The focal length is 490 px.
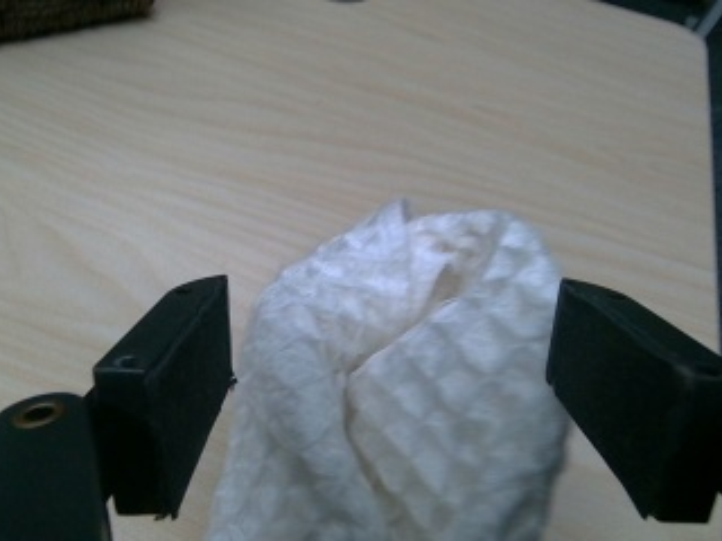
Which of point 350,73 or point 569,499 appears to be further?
point 350,73

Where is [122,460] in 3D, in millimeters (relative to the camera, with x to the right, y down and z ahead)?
(-33, 26, 66)

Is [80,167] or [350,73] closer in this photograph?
[80,167]

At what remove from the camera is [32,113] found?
23.4 cm

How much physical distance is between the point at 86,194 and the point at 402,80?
0.593 feet

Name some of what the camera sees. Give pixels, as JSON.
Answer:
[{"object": "cloth", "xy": [407, 373]}]

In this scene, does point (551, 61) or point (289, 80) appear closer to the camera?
point (289, 80)

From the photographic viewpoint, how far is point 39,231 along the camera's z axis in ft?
0.646

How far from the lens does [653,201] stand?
252 millimetres

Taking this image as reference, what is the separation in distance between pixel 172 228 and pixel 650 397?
0.185 m

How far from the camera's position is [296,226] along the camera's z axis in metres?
0.214

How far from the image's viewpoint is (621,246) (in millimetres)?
231

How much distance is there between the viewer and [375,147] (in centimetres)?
25.0

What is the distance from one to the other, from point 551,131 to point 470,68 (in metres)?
0.065

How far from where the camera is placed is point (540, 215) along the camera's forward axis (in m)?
0.237

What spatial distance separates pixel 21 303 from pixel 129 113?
11.3 cm

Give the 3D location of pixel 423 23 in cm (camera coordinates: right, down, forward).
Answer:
(4.1, -16.3, 32.5)

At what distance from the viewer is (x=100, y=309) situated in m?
0.180
